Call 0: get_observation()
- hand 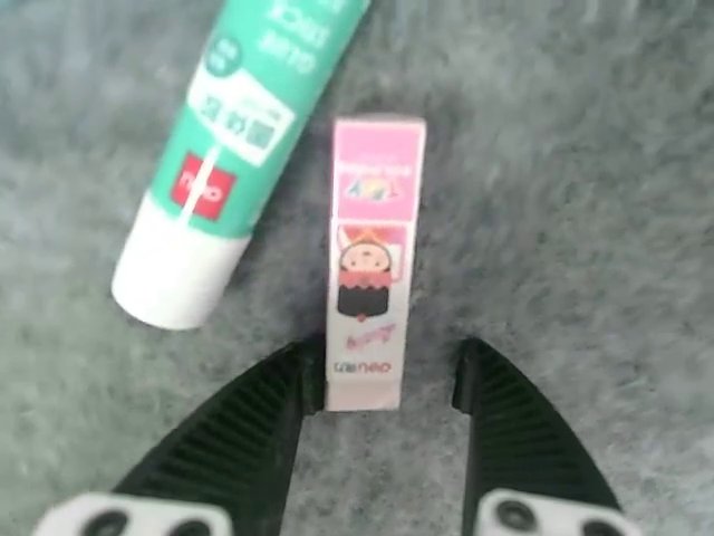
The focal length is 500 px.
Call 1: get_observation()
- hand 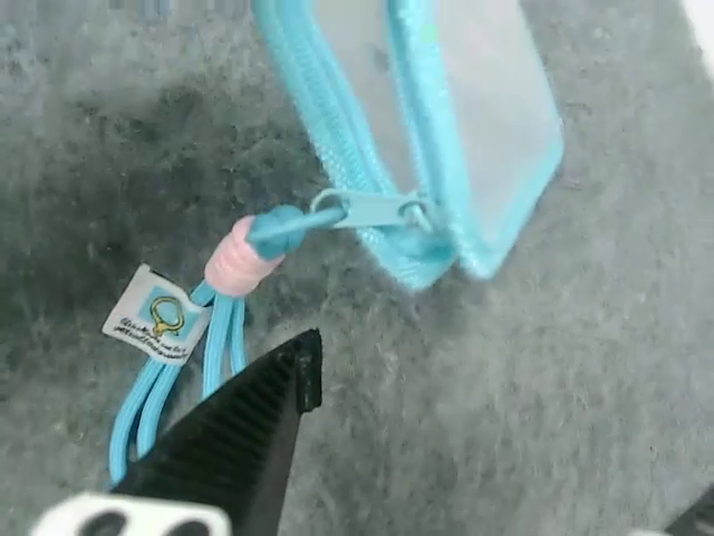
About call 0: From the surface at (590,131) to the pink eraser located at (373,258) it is 5.3 centimeters.
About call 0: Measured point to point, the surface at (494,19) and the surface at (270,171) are 5.1 centimeters apart.
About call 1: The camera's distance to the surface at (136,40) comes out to 19.8 centimeters.
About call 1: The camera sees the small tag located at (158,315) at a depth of 18.4 centimeters.
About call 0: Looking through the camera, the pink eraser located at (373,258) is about 9.8 centimeters away.
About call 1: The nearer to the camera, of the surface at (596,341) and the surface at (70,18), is the surface at (70,18).
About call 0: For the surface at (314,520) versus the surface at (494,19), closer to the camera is the surface at (494,19).
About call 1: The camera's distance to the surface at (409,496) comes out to 22.3 centimeters.
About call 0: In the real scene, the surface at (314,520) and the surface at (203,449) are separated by 6.6 centimeters, point to point.
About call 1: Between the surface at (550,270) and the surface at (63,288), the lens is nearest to the surface at (63,288).
